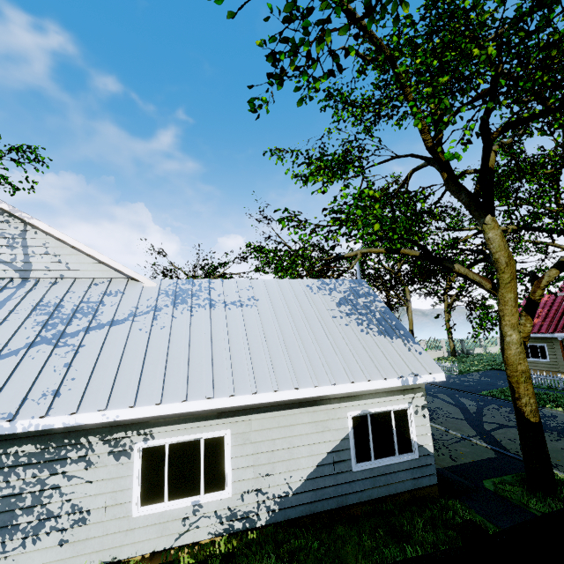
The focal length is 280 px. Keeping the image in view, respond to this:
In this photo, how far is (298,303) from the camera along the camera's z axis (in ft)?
31.0

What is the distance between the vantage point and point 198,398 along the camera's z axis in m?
6.05

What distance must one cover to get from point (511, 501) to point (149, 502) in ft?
29.2

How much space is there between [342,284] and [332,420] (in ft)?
17.4

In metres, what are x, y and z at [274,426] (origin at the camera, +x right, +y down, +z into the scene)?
(-0.18, 3.49, 6.78)

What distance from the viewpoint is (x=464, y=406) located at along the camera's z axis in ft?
52.9

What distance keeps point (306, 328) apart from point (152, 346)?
4.24m

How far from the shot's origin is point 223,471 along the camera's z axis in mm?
6371

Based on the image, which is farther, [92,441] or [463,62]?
[463,62]

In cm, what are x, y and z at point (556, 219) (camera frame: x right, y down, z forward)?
(1056, -239, 1084)

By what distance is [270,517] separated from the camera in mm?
6410

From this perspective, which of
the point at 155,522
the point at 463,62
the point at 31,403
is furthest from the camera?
the point at 463,62

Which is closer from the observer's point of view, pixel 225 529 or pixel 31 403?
pixel 31 403

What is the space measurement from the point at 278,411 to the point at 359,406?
2.24 meters

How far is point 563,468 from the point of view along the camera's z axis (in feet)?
29.7

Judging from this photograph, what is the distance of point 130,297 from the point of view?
8.54 m

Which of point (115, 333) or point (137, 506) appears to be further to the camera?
point (115, 333)

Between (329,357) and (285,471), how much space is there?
2.89 m

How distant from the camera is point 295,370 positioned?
709 centimetres

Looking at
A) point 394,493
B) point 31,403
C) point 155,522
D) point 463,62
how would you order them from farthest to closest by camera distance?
point 394,493
point 463,62
point 155,522
point 31,403

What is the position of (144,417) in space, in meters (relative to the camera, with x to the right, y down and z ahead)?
(-2.98, 2.93, 6.10)

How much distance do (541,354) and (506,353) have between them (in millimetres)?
21520

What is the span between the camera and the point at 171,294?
29.1ft
